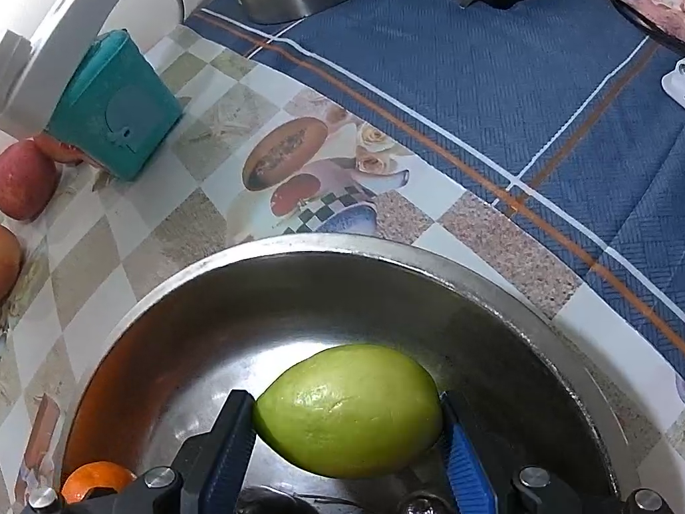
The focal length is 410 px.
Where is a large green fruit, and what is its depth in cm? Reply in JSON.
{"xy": [352, 409], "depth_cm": 9.9}
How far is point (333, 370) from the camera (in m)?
0.11
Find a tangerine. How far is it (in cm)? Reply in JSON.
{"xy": [98, 475], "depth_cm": 12.9}
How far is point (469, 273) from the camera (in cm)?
11.9
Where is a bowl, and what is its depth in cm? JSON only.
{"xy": [245, 313], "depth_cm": 16.3}
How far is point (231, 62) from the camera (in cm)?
27.2
